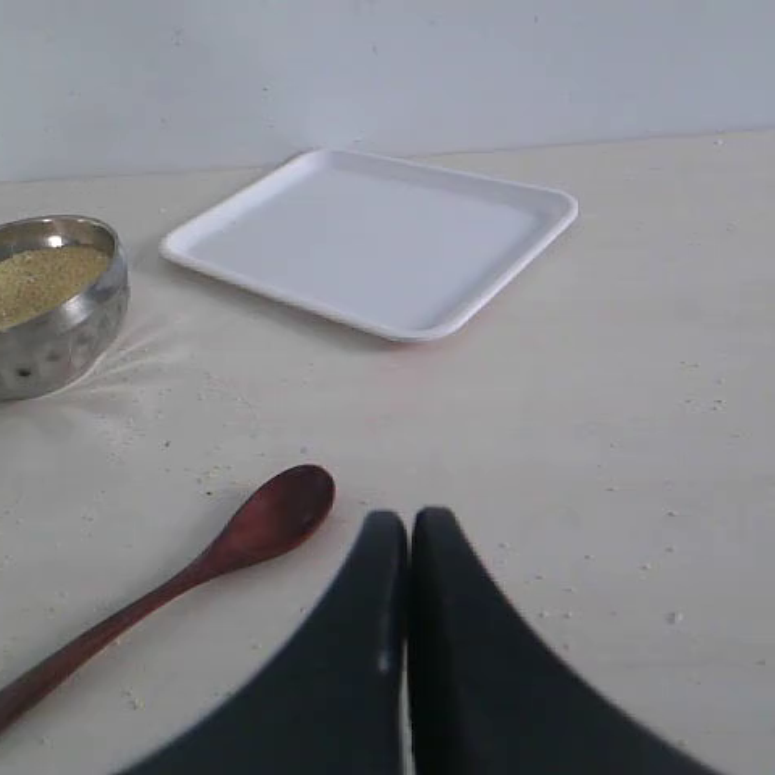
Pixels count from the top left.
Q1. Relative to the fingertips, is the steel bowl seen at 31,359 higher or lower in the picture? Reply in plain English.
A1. In the picture, the steel bowl seen at 31,359 appears higher than the fingertips.

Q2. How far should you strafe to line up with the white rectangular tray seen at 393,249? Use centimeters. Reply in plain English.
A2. I'd say 0.8 cm left.

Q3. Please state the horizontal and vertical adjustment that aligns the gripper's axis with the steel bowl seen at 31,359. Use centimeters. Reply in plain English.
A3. The sideways and vertical offset from the gripper's axis to the steel bowl seen at 31,359 is 19.8 cm left and 7.9 cm down.

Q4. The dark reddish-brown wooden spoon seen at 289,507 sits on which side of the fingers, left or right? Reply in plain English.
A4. Left, as far as I can tell.

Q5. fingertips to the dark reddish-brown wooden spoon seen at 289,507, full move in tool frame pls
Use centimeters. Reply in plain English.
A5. Shift 5.3 cm left, 12.1 cm down and 21.6 cm forward.

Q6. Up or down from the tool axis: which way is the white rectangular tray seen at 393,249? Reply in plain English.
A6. In the gripper frame, pointing straight at the white rectangular tray seen at 393,249 requires the gripper to move down.

